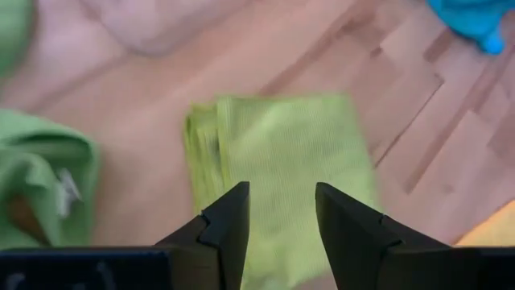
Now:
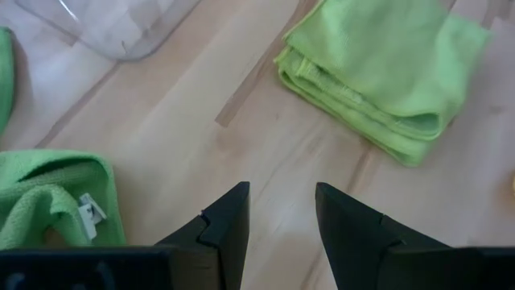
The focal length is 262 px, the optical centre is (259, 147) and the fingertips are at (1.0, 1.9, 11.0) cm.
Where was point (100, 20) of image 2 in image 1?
[126, 6]
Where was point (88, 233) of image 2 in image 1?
[59, 210]
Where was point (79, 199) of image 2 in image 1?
[58, 175]
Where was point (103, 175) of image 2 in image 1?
[88, 158]
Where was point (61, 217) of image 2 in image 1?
[37, 188]
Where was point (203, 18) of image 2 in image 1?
[222, 31]
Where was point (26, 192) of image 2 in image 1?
[11, 157]
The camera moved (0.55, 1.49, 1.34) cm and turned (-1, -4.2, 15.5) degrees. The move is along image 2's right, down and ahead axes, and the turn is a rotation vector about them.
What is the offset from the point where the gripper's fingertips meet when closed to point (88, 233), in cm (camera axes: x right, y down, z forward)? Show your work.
Same point in image 1: (59, 210)
Lens distortion: small
Corrected for the turn = (59, 210) rotated by (1, 4.2, -15.5) degrees = (110, 248)
Shift in x = 110 - 88 = 22 px
Pixels from centre = 110 - 259 = -149 px
Depth = (focal length * move right - pixels from centre * move ahead) / shift = (262 * 0.55 - (-149) * 1.34) / 22 = (144.1 - (-199.66)) / 22 = 343.76 / 22 = 15.6 cm
Right of the camera ~ -10.4 cm
Down from the camera ~ 5.2 cm
From the fingertips = (right, down, depth) - fingertips = (-10.4, 5.2, 15.6) - (1.0, 1.9, 11.0) = (-11.4, 3.3, 4.6) cm
Between the fingers? no
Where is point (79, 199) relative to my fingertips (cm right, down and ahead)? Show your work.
Same point in image 1: (58, 175)
Lens distortion: small
Corrected for the turn = (58, 175) rotated by (1, 4.2, -15.5) degrees = (100, 217)
Shift in x = 100 - 79 = 21 px
Pixels from centre = 100 - 259 = -159 px
Depth = (focal length * move right - pixels from centre * move ahead) / shift = (262 * 0.55 - (-159) * 1.34) / 21 = (144.1 - (-213.06)) / 21 = 357.16 / 21 = 17.0 cm
Right of the camera ~ -11.9 cm
Down from the camera ~ 3.4 cm
From the fingertips = (right, down, depth) - fingertips = (-11.9, 3.4, 17.0) - (1.0, 1.9, 11.0) = (-12.9, 1.5, 6.0) cm
Between the fingers? no
